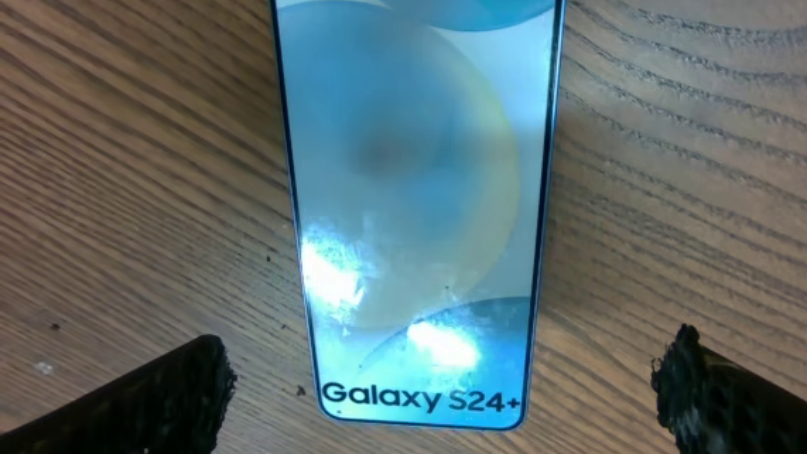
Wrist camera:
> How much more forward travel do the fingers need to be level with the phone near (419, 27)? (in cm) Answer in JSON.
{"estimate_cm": 5.4}
